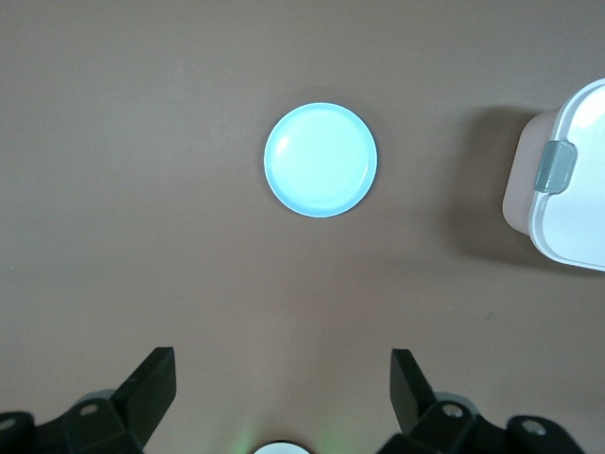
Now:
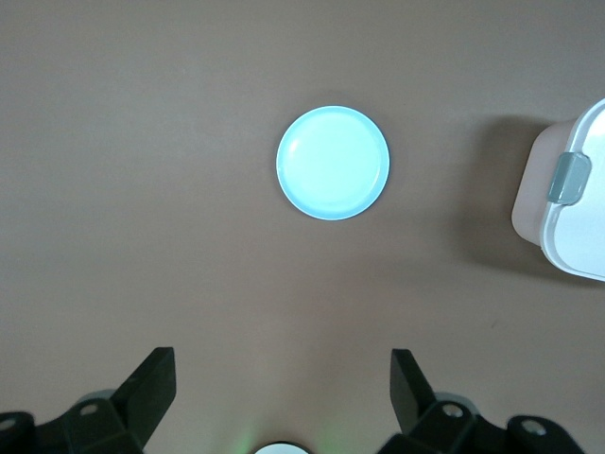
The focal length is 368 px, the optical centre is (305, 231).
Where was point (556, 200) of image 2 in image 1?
[543, 189]
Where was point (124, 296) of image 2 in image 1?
[118, 300]
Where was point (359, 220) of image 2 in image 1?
[350, 217]
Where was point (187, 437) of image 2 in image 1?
[186, 439]
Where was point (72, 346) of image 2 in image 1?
[68, 352]
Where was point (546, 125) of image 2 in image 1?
[533, 114]
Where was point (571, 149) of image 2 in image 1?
[556, 138]
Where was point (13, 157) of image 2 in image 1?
[2, 165]
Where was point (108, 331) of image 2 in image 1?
[103, 336]
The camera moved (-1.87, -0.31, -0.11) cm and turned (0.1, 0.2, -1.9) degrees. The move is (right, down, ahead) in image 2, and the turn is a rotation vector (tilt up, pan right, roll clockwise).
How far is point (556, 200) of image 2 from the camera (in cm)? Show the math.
Same point in image 1: (543, 189)
Lens distortion: small
Corrected for the turn = (543, 189) rotated by (-0.1, -0.2, 1.9) degrees = (542, 198)
Parallax in x = 542 − 556 = -14 px
Pixels from centre = 542 − 305 = 237 px
Depth = (focal length × move right − pixels from centre × move ahead) / parallax = (368 × (-1.87) − 237 × (-0.11)) / (-14) = (-688.16 − (-26.07)) / (-14) = -662.09 / (-14) = 47.3 cm
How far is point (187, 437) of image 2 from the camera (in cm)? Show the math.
Same point in image 1: (186, 439)
Lens distortion: small
Corrected for the turn = (186, 439) rotated by (-0.1, -0.2, 1.9) degrees = (178, 436)
Parallax in x = 178 − 187 = -9 px, too small to triangulate
Estimated depth ≈ 73.0 cm
